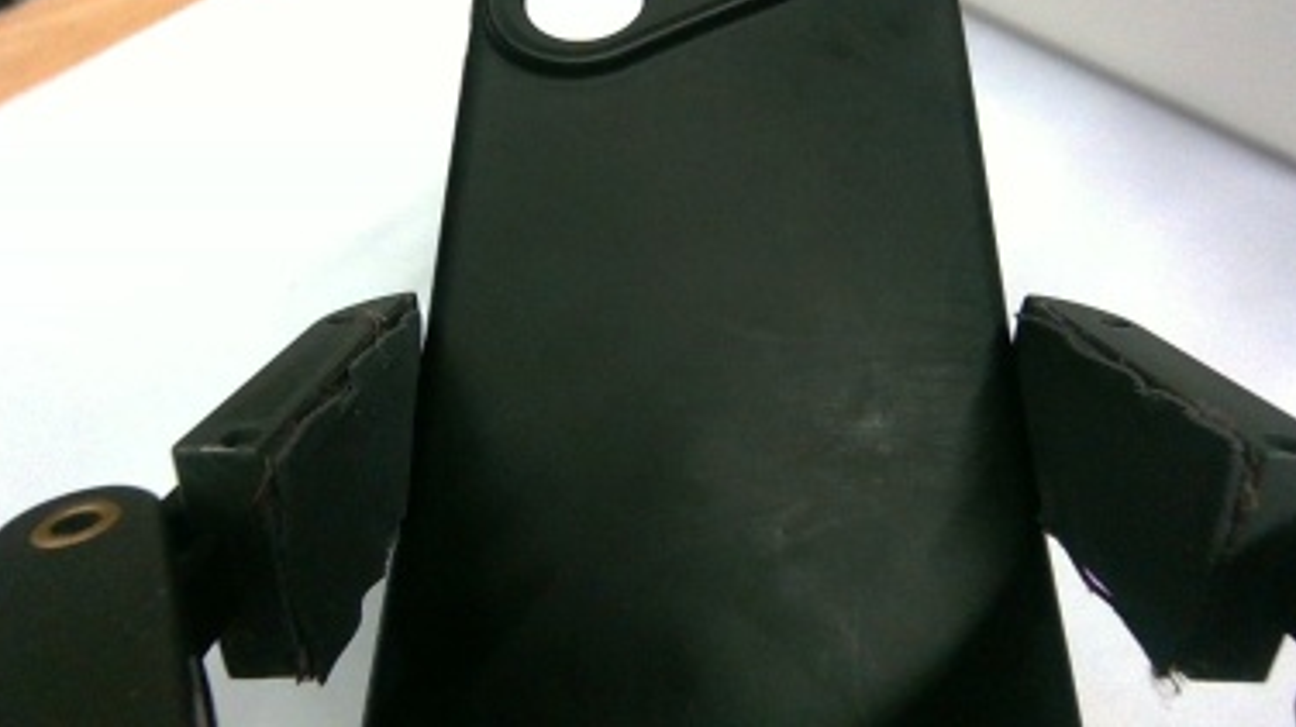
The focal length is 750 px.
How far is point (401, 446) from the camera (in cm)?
8.1
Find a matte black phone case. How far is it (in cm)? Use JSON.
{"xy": [722, 539], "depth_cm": 7.8}
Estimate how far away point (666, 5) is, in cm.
10.1
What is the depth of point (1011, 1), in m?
0.25
